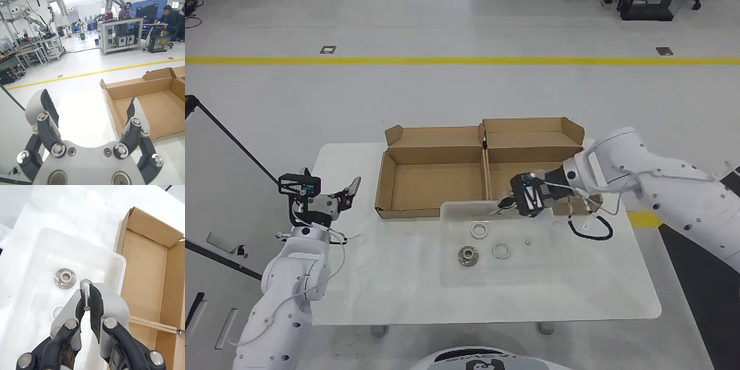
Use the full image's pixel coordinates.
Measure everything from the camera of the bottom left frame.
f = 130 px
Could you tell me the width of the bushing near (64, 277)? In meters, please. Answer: 0.055 meters
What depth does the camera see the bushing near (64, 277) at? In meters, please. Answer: 0.338 meters
